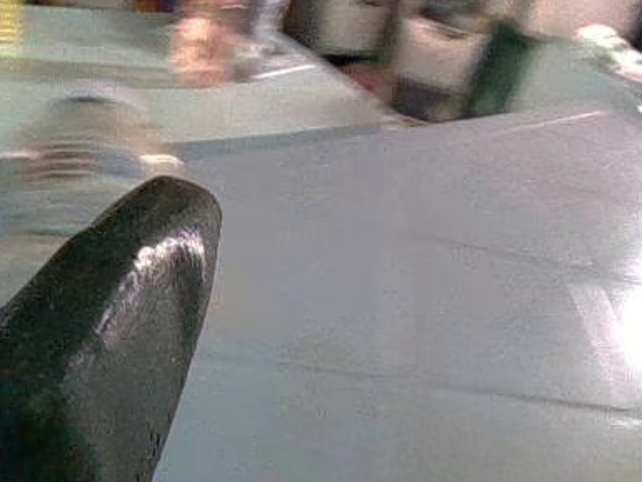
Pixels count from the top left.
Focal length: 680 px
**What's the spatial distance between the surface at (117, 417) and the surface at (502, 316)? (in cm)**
approx 26.0 centimetres

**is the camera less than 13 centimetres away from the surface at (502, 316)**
no

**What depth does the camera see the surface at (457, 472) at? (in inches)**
It's roughly 9.0 inches from the lens.

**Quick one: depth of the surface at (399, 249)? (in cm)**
It's about 33.1 centimetres away.

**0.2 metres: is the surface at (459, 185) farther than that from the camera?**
yes

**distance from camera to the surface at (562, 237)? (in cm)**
I'd say 39.3 centimetres.

